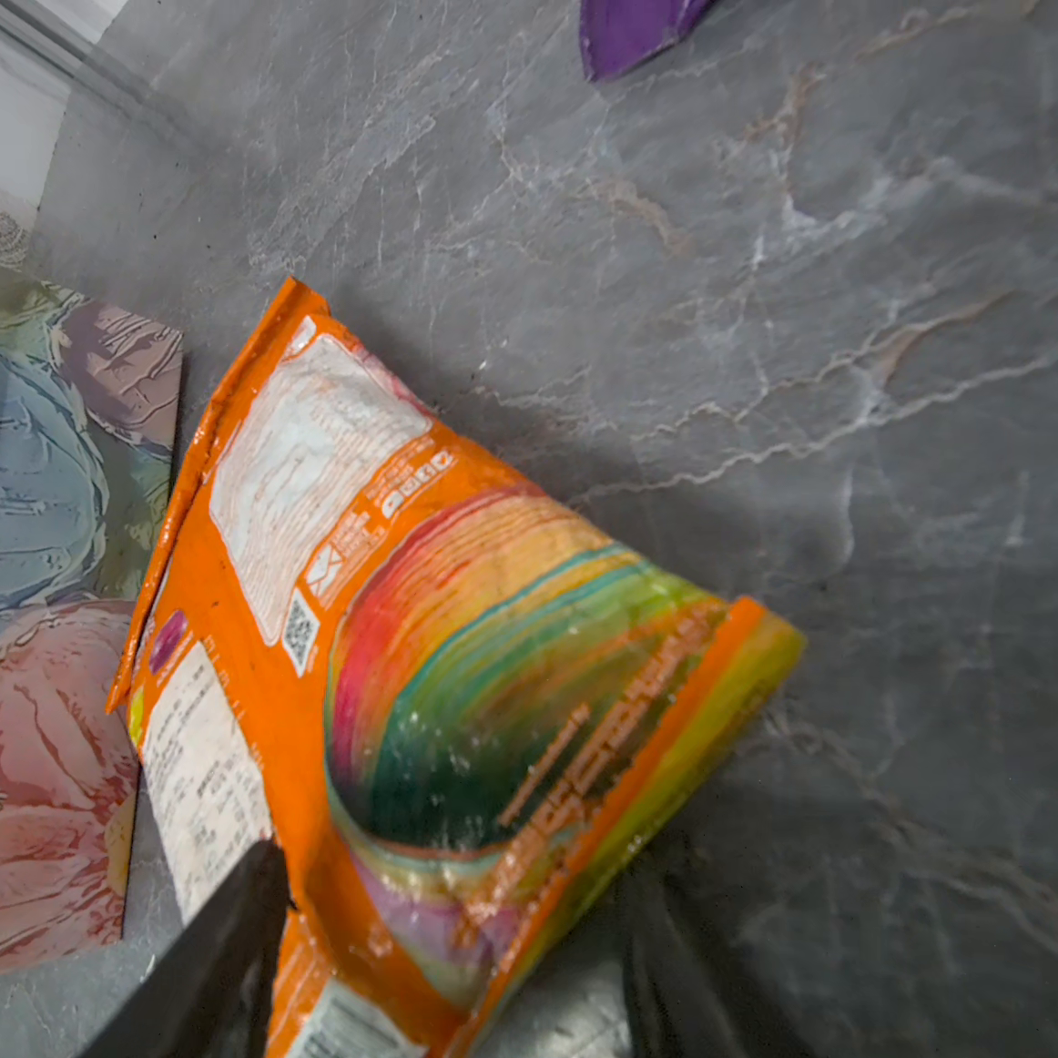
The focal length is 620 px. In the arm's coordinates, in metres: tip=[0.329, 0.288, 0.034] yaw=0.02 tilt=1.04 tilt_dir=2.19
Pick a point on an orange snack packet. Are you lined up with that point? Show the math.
Orange snack packet: at (425, 684)
Spot straight below the gripper: (438, 877)
Error right in the picture ≈ 0.004 m
Error up in the picture ≈ 0.026 m
Picture right, in the arm's axes = (cos(yaw), sin(yaw)) = (cos(0.02), sin(0.02)) = (1.000, 0.020)
Picture up, in the arm's axes = (-sin(yaw), cos(yaw)) = (-0.020, 1.000)
Move = error right * picture right + error up * picture up = 0.004 * (1.000, 0.020) + 0.026 * (-0.020, 1.000) = (0.003, 0.026) m
Goal = tip + move = (0.329, 0.288) + (0.003, 0.026) = (0.332, 0.314) m
Distance to move = sqrt(0.003^2 + 0.026^2) = 0.026 m
Lined up (within 0.02 m)? 0.026 >= 0.02, so no
